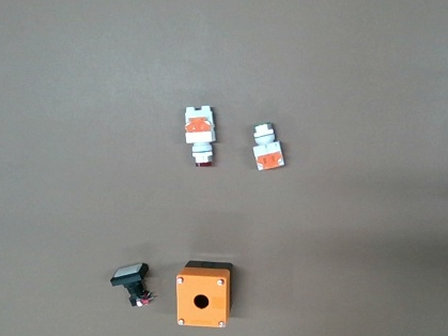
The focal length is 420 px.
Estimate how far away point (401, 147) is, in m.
0.588
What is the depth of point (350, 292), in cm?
63.9
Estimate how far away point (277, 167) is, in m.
0.605
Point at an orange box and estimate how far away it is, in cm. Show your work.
Pixel: (203, 281)
Opposite edges: (201, 325), (205, 261)
Size in pixels = √((205 − 201)² + (325 − 261)²) = 64 px
True size ≈ 9.5 cm
Distance = focal length × true size ÷ size in pixels = 420 × 9.5 ÷ 64 = 62.3 cm
